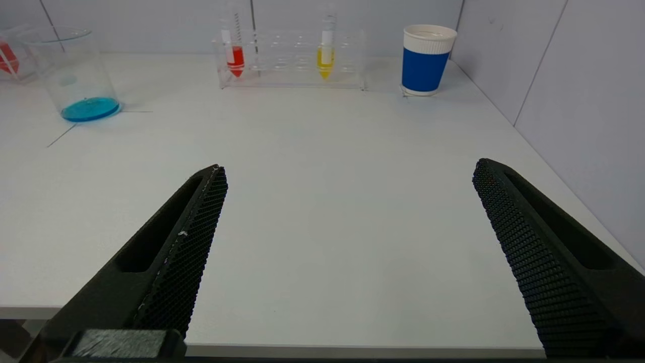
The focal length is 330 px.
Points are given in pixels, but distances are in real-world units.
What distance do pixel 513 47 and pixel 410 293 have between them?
1.290ft

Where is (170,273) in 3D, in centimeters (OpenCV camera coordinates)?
(-3.8, 2.1, 8.0)

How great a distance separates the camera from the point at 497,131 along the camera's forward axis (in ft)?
1.420

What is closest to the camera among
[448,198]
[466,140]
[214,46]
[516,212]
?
[516,212]

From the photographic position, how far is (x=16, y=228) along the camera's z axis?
0.286m

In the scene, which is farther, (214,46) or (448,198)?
(214,46)

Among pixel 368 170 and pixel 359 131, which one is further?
pixel 359 131

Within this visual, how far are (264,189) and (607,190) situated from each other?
1.053 ft

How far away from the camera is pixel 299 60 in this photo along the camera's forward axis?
1.957 feet

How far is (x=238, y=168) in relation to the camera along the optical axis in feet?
1.185

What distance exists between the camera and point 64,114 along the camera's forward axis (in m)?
0.432

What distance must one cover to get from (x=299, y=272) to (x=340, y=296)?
0.037 m

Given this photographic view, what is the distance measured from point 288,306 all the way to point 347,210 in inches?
4.37

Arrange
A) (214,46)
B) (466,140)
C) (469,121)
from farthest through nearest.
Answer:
(214,46) > (469,121) > (466,140)

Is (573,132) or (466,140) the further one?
(466,140)

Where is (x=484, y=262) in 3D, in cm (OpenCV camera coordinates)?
(12.8, 6.2, 26.3)

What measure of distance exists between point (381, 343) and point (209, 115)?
1.227 feet

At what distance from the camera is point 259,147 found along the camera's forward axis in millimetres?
393

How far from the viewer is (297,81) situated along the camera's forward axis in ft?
1.776

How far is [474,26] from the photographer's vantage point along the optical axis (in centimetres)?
56.6

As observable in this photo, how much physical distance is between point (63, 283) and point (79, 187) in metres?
0.125

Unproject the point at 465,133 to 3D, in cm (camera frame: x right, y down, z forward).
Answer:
(18.4, -6.9, 42.9)

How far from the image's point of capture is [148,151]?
38.4cm
